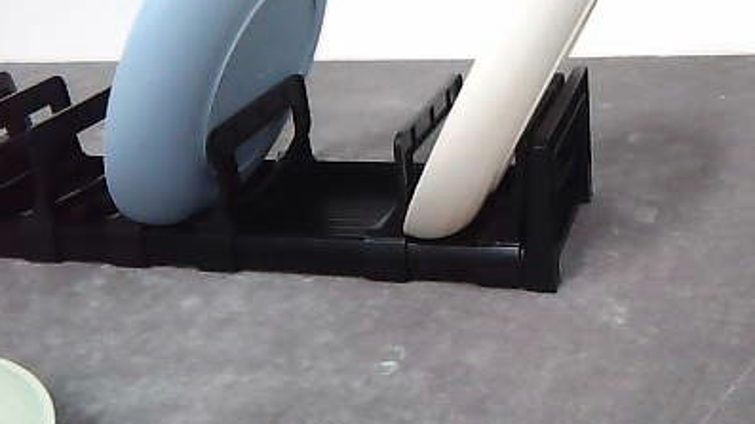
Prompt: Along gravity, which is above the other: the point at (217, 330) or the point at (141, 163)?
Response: The point at (141, 163).

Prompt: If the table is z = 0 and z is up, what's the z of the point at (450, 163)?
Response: 7.7 centimeters.

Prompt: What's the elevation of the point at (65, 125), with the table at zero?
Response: 6.9 centimeters.

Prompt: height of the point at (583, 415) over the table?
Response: 0.0 centimeters.

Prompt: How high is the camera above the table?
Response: 21.9 centimeters.

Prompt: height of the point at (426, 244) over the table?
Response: 1.9 centimeters.

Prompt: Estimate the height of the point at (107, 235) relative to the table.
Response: 1.7 centimeters.

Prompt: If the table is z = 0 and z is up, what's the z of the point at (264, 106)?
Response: 7.1 centimeters.

